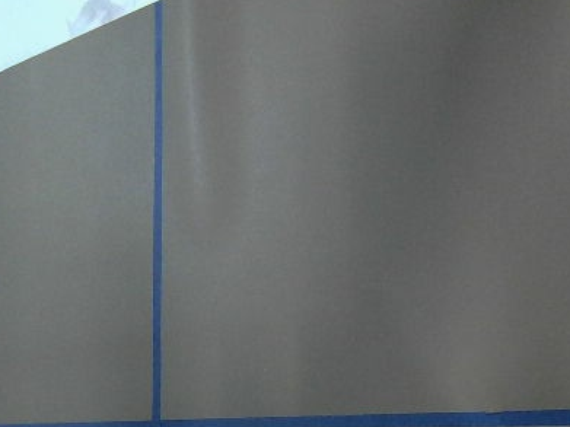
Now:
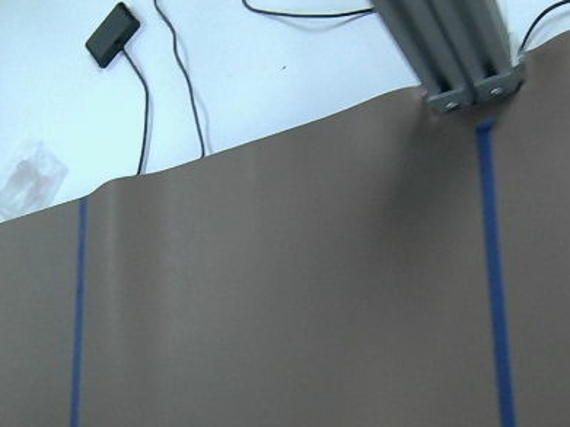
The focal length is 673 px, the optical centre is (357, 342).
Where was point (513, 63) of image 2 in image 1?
out of view
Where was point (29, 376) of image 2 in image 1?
[112, 186]
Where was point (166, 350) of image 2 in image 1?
[253, 145]
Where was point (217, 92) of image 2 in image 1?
out of view
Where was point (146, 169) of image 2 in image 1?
out of view
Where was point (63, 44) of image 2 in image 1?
out of view
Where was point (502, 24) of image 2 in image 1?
out of view
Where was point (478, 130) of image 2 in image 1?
out of view
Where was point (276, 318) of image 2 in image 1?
[371, 98]
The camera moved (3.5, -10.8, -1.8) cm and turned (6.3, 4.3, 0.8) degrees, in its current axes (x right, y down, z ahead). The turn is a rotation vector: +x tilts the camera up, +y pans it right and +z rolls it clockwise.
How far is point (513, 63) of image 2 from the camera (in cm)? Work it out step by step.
In image 1: out of view, so can't triangulate
Depth by eye ≈ 46.2 cm
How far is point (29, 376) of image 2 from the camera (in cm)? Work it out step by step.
In image 1: (112, 186)
Lens distortion: small
With the camera's turn undone = (112, 186) rotated by (-6.3, -4.3, -0.8) degrees = (57, 263)
Disparity in y = 263 - 376 = -113 px
Pixels from centre = 263 - 342 = -79 px
Depth = (focal length × move down - pixels from centre × move ahead) / disparity = (673 × (-10.8) - (-79) × (-1.8)) / (-113) = (-7268.4 - 142.2) / (-113) = -7410.6 / (-113) = 65.6 cm
